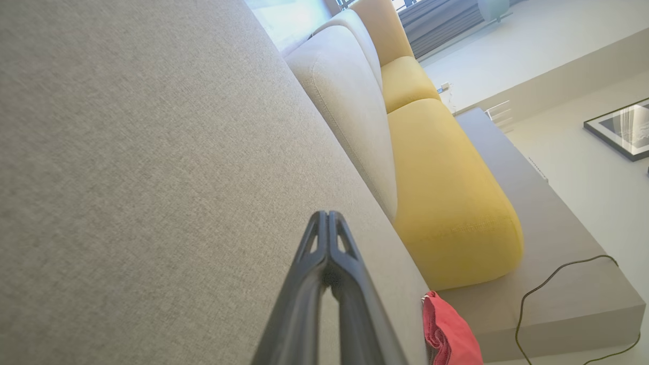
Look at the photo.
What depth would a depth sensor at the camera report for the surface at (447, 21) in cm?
319.7
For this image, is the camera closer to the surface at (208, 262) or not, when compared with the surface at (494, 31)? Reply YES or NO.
YES
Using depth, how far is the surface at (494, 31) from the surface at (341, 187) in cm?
333.1
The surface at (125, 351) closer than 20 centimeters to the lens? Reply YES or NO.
YES
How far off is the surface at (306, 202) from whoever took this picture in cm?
28.0
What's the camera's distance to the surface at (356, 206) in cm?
40.2
